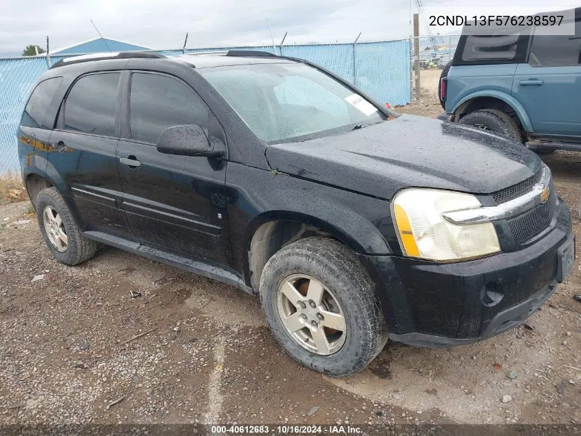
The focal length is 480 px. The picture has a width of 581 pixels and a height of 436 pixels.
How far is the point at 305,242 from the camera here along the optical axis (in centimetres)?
268

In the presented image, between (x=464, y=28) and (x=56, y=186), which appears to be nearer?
(x=56, y=186)

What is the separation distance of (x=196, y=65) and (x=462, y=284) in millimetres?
2221

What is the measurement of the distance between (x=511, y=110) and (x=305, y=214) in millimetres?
4786

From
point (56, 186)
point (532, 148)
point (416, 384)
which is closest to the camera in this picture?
point (416, 384)

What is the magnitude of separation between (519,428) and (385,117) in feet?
7.46

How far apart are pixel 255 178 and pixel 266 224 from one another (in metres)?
0.30

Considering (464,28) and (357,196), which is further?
(464,28)

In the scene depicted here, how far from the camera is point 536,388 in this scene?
259 centimetres

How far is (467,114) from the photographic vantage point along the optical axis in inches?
258

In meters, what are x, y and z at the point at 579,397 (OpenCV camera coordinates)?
(1.52, 0.94, 2.50)

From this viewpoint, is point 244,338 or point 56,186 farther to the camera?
point 56,186

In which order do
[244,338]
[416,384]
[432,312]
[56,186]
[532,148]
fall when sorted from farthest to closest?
[532,148], [56,186], [244,338], [416,384], [432,312]

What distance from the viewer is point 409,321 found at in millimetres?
2362

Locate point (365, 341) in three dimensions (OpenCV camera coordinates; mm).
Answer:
(388, 640, 2479)

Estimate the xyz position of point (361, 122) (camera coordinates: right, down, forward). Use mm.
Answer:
(508, -677, 3405)

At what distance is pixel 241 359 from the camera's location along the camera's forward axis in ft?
9.83

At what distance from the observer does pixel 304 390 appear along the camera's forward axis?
2.70 metres

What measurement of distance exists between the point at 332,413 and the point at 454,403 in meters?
0.65

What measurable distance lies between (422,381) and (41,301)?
10.2 ft

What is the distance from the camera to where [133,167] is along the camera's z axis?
338 cm

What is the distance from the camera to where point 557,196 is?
300cm

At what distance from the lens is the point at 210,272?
10.6 ft
